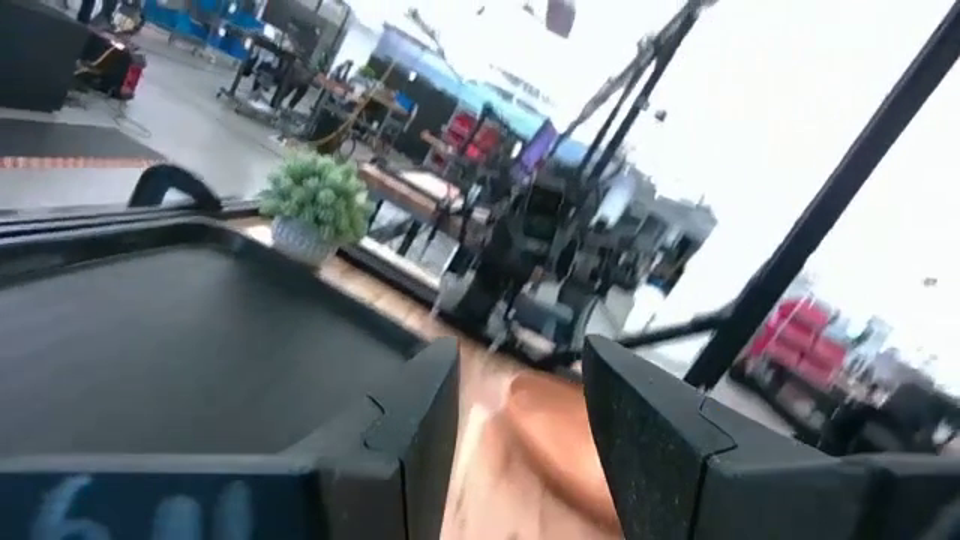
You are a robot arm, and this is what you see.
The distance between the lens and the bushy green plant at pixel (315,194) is 62.7 cm.
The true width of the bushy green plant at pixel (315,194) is 13.7 cm.
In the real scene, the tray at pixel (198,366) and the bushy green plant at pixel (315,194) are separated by 30.2 cm, point to point.
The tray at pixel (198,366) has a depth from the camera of 38.2 cm.
